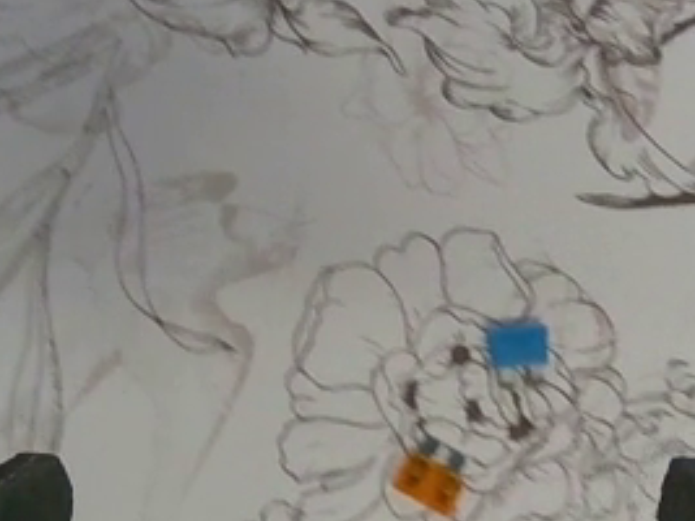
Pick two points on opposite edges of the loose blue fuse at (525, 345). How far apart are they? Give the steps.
Real span ≈ 2.0 cm
Endpoints: (485, 345), (550, 345)
Span in pixels = 550 − 485 = 65 px
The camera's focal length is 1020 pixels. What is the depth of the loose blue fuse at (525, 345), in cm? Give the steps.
Depth = focal length × real span / span in pixels = 1020 × 2.0 / 65 = 31.4 cm
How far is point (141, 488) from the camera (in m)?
0.275
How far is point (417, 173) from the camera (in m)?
0.308
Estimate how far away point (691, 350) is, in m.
0.326
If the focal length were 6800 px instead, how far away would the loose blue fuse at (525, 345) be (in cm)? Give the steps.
Depth = focal length × real span / span in pixels = 6800 × 2.0 / 65 = 209.2 cm
